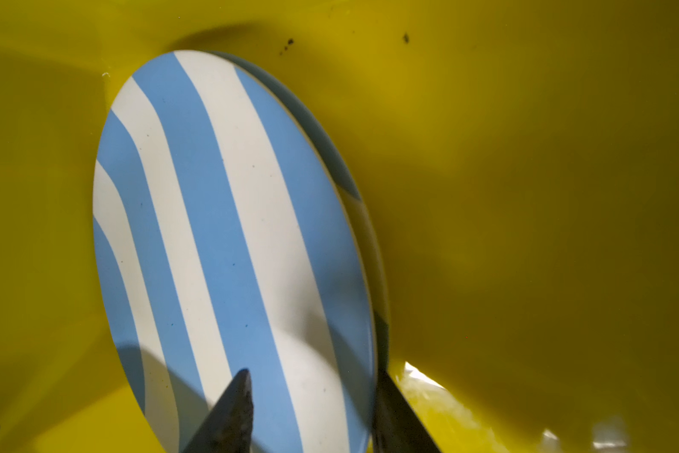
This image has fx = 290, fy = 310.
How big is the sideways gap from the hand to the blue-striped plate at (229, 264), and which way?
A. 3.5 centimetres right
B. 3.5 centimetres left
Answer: B
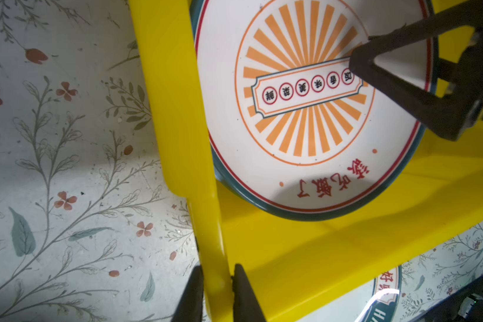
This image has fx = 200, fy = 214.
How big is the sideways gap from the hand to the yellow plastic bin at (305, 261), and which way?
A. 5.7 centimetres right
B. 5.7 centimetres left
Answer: A
